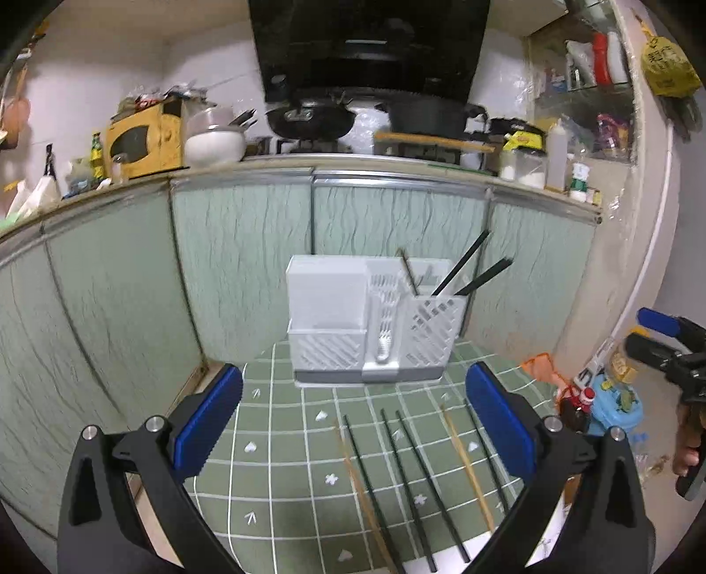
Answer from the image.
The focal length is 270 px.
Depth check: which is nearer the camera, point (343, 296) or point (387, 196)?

Checking point (343, 296) against point (387, 196), the one with less depth is point (343, 296).

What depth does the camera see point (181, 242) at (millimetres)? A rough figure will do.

Measured from the camera, point (181, 242) is 716mm away.

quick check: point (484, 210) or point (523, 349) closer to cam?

Between point (484, 210) and point (523, 349), the one more in the foreground is point (484, 210).

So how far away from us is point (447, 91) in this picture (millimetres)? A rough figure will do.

The camera is separated from point (447, 91) by 863mm.

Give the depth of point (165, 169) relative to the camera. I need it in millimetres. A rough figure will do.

The range from the camera to point (165, 169) is 768mm.

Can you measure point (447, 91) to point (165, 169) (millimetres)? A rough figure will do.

A straight line from point (447, 91) to point (165, 169) would be 1174mm long.

